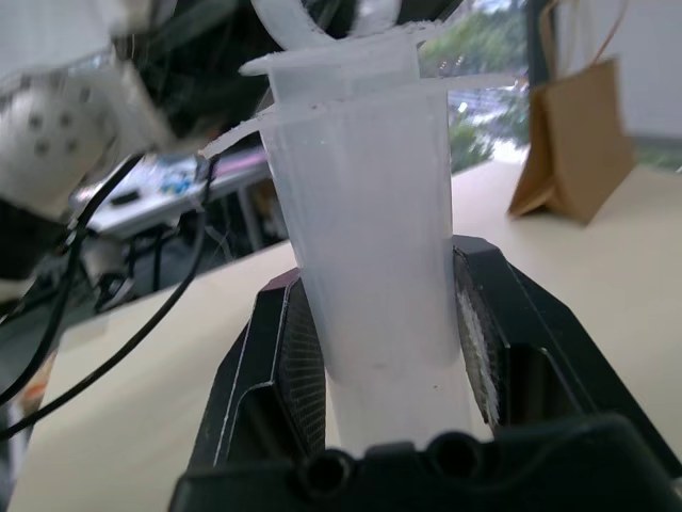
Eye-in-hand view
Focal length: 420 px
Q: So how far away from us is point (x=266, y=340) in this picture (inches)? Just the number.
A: 2.8
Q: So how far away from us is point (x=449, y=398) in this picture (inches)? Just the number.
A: 3.8
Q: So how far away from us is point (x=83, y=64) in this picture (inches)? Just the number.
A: 7.3
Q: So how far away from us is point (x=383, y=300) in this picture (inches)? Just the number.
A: 3.4
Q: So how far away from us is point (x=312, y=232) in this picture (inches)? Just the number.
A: 3.2
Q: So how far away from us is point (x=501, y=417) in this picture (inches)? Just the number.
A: 2.7
